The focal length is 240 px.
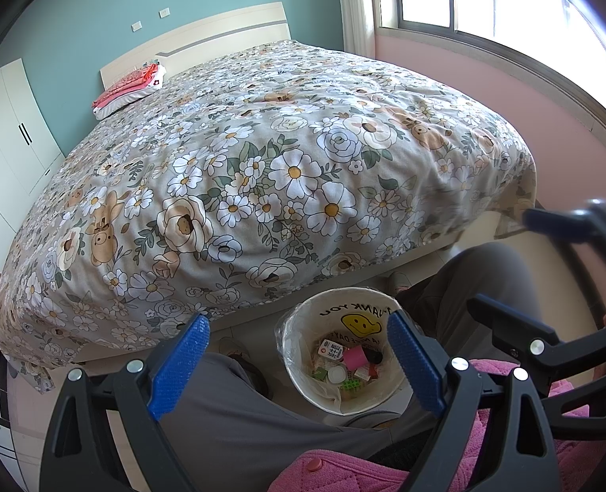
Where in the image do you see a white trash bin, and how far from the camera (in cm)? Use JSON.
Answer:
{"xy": [293, 367], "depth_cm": 41.0}

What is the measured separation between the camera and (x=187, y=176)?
34.6 cm

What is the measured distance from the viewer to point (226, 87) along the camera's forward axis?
71.1 centimetres

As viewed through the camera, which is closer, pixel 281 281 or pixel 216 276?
pixel 216 276

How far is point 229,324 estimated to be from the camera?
0.701m

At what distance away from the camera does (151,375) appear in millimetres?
64

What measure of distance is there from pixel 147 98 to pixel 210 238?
5.419 ft

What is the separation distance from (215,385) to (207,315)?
0.217m

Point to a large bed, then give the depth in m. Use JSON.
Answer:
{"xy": [258, 164], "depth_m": 0.341}

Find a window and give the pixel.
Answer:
(496, 18)

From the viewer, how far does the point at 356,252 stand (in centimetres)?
44.8

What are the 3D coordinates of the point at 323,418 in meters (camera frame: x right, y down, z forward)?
(0.058, 0.473, 0.544)

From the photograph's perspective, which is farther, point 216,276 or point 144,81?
point 144,81

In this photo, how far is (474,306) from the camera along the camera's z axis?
9.7 centimetres

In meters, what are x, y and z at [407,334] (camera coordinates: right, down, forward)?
(0.044, 0.037, 0.091)

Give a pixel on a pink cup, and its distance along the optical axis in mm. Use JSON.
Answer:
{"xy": [356, 357], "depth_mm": 560}

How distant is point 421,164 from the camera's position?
0.349m

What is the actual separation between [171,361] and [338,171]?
1.071 feet

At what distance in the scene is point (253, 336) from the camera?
2.325ft

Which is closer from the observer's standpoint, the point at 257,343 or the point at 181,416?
the point at 181,416

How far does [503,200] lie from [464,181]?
10.19 inches
